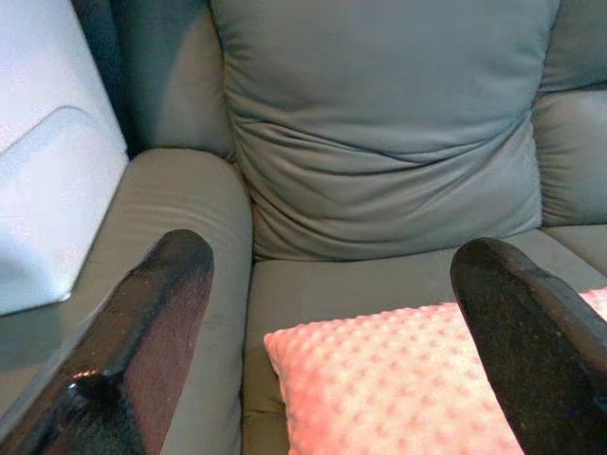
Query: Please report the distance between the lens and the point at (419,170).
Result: It's roughly 22.5 in from the lens.
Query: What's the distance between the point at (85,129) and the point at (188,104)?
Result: Approximately 7.3 in.
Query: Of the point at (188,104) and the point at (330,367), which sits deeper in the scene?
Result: It would be the point at (188,104).
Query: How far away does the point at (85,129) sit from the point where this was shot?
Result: It's 16.7 in away.
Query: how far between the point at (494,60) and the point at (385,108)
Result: About 6.8 in, straight-line.
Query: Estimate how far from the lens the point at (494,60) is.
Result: That's 21.3 in.
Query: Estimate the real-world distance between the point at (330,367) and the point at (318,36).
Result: Around 15.7 in.
